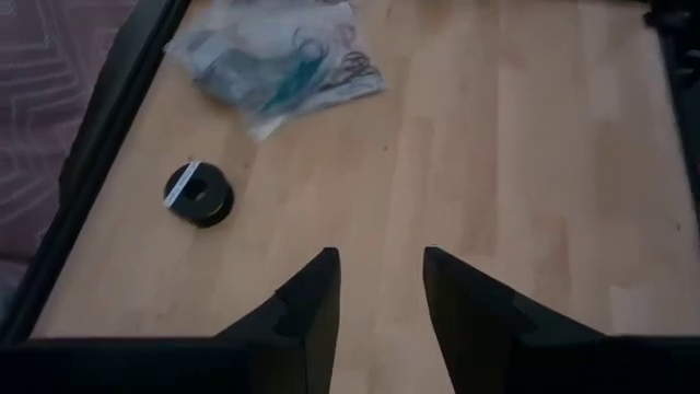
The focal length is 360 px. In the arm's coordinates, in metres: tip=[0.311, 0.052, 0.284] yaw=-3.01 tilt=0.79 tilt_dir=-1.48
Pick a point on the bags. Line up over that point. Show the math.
Bags: at (273, 60)
Going straight down, the gripper lands at: (352, 336)
Offset right in the image ≈ -0.104 m
Offset up in the image ≈ 0.339 m
Image right, in the arm's axes = (cos(yaw), sin(yaw)) = (cos(-3.01), sin(-3.01)) = (-0.991, -0.131)
Image up, in the arm's axes = (-sin(yaw), cos(yaw)) = (0.131, -0.991)
Move = offset right × image right + offset up × image up = -0.104 × (-0.991, -0.131) + 0.339 × (0.131, -0.991) = (0.147, -0.322) m
New position = tip + move = (0.311, 0.052) + (0.147, -0.322) = (0.458, -0.270) m
Distance to move = √(0.147² + (-0.322)²) = 0.354 m
Already lined up (within 0.02 m)? 0.354 ≥ 0.02, so no
